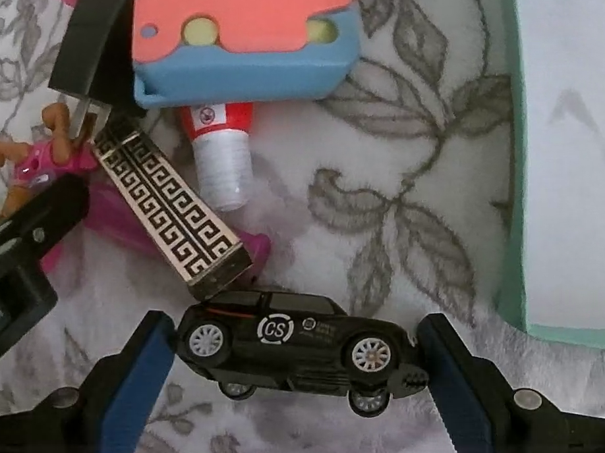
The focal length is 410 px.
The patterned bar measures 0.019 meters across.
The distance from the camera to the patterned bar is 0.124 meters.
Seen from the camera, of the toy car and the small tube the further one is the small tube.
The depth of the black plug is 0.123 meters.
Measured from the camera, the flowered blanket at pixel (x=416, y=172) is 0.127 meters away.
